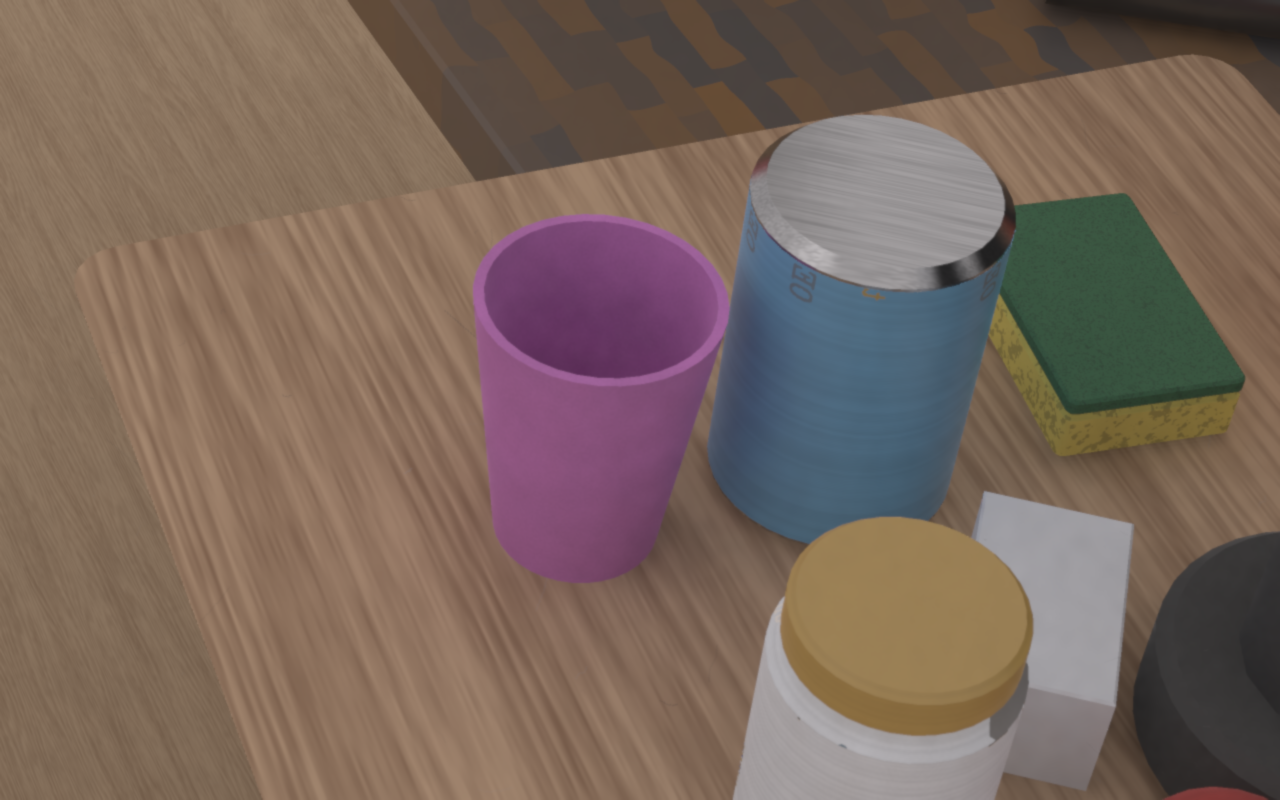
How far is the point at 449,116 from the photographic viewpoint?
91.4 cm

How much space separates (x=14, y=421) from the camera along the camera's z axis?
2.005m

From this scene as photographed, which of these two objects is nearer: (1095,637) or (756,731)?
(756,731)

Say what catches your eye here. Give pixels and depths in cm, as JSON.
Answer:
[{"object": "can", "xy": [856, 324], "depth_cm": 69.1}, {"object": "jar", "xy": [889, 669], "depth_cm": 58.1}]

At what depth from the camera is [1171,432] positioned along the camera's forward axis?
0.799 metres

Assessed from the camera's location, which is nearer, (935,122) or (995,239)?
(995,239)

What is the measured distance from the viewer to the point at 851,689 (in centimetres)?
58.0

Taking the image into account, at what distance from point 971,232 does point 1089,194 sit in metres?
0.208

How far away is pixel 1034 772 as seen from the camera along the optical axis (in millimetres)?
699

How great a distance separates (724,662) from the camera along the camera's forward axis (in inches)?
28.40

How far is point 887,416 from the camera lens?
0.714 m

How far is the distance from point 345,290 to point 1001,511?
22.7 centimetres

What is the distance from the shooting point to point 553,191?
0.863 meters

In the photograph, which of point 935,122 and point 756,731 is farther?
point 935,122

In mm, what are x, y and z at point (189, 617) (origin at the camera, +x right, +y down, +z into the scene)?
(-330, 159, 1880)

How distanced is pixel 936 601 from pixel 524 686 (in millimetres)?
153

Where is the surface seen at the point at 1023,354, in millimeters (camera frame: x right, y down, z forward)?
(120, -14, 805)

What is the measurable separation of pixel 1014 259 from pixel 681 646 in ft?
0.609
